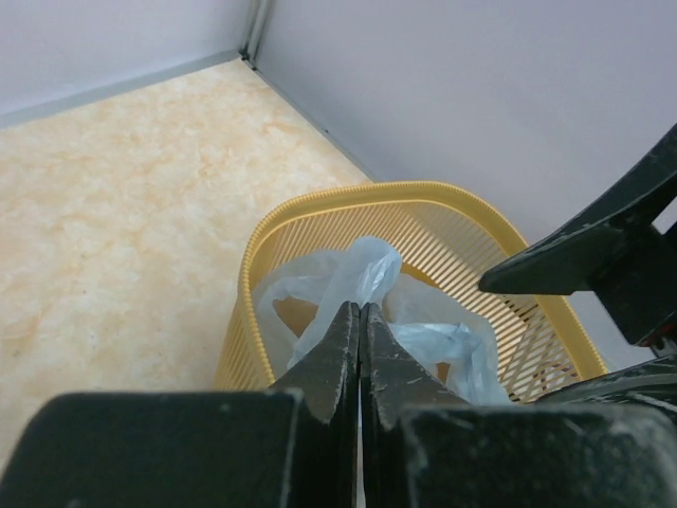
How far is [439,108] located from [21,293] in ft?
2.021

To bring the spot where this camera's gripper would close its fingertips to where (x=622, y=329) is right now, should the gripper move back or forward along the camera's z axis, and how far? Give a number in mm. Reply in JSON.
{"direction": "forward", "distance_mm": 81}

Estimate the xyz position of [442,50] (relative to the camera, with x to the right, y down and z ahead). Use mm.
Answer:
(158, -307, 680)

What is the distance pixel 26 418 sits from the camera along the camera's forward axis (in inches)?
17.27

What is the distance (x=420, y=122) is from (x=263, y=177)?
27.7cm

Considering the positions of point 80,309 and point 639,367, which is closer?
point 639,367

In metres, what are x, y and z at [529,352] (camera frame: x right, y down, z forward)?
(0.159, 0.082, 0.370)

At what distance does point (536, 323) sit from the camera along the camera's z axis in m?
0.366

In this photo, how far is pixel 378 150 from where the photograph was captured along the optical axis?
0.844 metres

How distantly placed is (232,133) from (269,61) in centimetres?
24.5

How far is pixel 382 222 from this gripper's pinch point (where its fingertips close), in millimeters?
238

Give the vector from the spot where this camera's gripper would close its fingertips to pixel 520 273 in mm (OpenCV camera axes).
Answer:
(84, -10, 75)

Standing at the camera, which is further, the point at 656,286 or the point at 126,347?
the point at 126,347

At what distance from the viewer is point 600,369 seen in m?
0.328

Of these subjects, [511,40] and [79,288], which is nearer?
[79,288]

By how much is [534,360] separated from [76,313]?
0.465m

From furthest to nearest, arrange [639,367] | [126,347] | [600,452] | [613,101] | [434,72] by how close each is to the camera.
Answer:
[434,72] → [613,101] → [126,347] → [639,367] → [600,452]

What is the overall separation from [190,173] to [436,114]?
394 mm

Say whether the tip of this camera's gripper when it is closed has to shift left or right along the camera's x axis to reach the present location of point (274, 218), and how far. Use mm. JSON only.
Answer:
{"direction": "left", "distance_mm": 49}

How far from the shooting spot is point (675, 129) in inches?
7.96

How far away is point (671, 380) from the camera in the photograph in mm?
168

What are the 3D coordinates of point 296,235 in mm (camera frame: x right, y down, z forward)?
(-30, -13, 332)

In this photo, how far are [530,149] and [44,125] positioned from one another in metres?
0.678

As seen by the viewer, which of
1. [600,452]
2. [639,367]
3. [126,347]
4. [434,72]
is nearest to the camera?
[600,452]

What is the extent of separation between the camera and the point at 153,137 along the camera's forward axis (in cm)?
67.4

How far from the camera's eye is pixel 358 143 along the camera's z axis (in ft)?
2.830

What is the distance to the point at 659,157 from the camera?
0.670ft
